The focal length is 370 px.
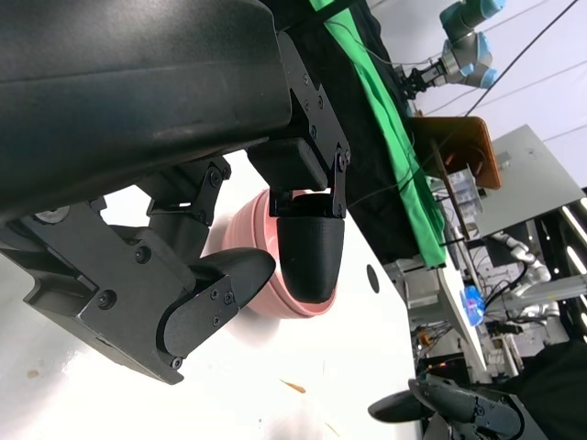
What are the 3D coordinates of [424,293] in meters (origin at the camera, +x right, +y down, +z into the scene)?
(1.066, 0.627, 3.079)

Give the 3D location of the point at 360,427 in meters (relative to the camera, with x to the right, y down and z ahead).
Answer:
(0.083, 0.277, 0.481)

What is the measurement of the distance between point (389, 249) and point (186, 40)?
45.60 inches

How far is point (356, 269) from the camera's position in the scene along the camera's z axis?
2.255ft

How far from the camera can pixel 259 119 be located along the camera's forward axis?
84 millimetres

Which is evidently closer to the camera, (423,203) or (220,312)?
(220,312)

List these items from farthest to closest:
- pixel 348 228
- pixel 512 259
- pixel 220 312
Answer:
pixel 512 259
pixel 348 228
pixel 220 312

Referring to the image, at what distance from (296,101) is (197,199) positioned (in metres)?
0.053

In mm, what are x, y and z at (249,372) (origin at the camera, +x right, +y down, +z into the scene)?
(-44, 138, 328)

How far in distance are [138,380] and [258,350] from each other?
136 millimetres

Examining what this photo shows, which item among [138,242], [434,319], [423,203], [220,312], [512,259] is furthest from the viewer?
[512,259]

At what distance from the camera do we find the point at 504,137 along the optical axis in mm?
1664

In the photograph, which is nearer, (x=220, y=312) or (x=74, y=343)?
(x=220, y=312)

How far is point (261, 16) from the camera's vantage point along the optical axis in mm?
82

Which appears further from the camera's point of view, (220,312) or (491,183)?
(491,183)

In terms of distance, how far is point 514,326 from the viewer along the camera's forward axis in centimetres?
332.0

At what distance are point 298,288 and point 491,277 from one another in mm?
3702

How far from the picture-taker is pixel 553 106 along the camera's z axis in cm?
200.5

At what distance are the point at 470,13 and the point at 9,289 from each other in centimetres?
135.2

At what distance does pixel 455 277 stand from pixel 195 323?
1.728m

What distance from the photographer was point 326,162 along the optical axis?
13.1cm

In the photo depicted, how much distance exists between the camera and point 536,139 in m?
1.556

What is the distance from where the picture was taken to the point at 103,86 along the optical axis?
56 millimetres
